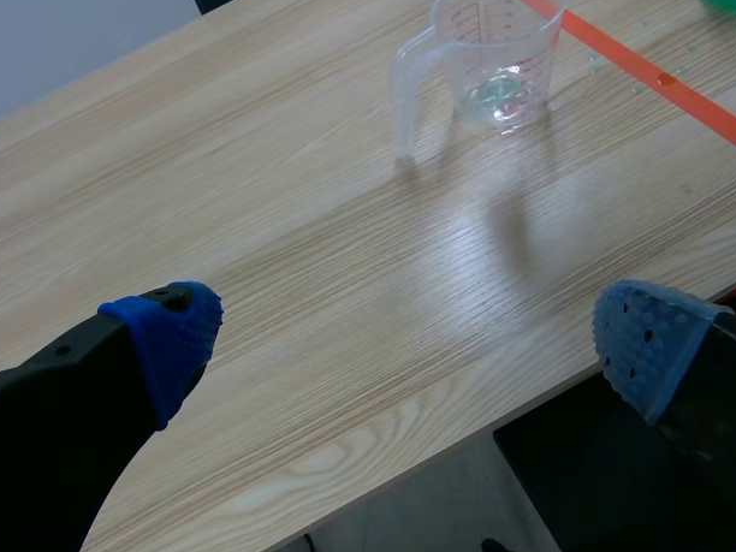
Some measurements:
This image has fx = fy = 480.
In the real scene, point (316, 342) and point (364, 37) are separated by 336 mm, point to point.
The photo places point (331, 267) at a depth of 350 mm.
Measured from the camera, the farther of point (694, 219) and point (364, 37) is point (364, 37).
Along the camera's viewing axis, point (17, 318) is 398 mm out.
